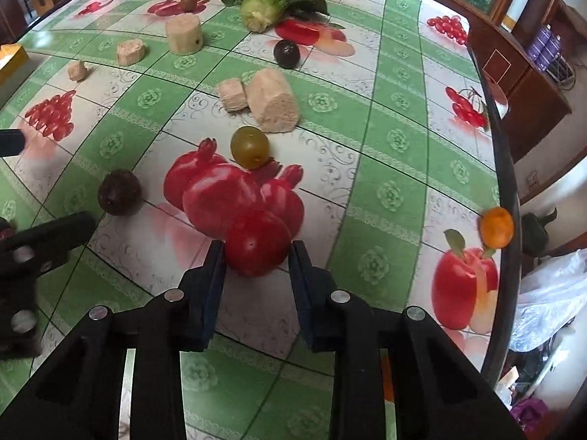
- A person facing toward the camera: which side of the dark plum-like fruit at (285, 54) is the small brown fruit at (188, 2) on for them, left or right?
- Right
- With x increasing toward the image's left edge, which of the small brown fruit at (188, 2) or the dark plum-like fruit at (285, 54) has the smaller x?
- The dark plum-like fruit
- Suppose a depth sensor read the green grape-like fruit at (250, 147) as exactly as far away as the small brown fruit at (188, 2), and the reading for the small brown fruit at (188, 2) was accurate. Was the reading for the green grape-like fruit at (250, 147) too low or too high?
- Too high
- After turning the picture upside down, would the dark plum-like fruit at (285, 54) end up nearer the bottom edge than the red tomato at (255, 247)?
- Yes
- Suppose a radar at the camera lens pinged once. Would the echo off the red tomato at (255, 247) arrive after the echo off the cylinder at (183, 34)?
- No
